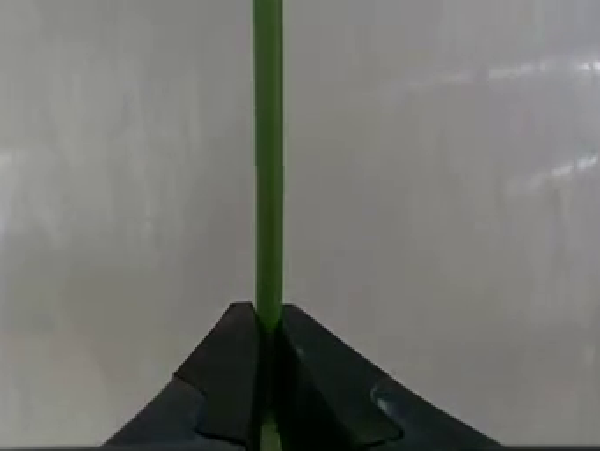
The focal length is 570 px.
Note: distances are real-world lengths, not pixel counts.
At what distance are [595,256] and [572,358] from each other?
0.046 meters

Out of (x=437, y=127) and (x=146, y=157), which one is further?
(x=437, y=127)

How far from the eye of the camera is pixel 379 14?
0.234 metres

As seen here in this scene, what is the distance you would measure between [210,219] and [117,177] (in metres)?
0.038

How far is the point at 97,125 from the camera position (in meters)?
0.200

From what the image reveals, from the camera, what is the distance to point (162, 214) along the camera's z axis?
209mm

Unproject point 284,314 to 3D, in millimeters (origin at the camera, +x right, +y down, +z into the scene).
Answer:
(-3, 16, 102)

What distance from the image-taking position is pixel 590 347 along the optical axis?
273 mm

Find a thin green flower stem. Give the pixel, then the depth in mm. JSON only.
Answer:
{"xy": [263, 122], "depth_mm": 220}

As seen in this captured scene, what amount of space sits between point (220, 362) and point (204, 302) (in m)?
0.140

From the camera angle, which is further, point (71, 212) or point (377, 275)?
point (377, 275)

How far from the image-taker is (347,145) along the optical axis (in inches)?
9.12

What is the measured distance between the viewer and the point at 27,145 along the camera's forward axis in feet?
0.630

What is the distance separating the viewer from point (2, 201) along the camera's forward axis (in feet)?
0.623

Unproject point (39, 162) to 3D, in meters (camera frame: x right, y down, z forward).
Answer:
(-0.094, -0.023, 0.194)

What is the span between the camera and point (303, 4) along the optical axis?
0.223m

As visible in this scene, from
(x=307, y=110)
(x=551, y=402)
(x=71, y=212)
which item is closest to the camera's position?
(x=71, y=212)

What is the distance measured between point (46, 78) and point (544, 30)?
205 millimetres
